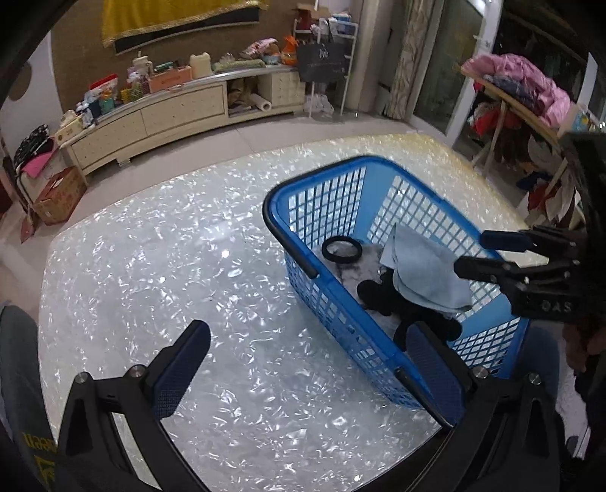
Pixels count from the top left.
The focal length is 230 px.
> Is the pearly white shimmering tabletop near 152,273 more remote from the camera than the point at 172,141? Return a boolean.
false
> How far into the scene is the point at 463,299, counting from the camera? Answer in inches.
6.7
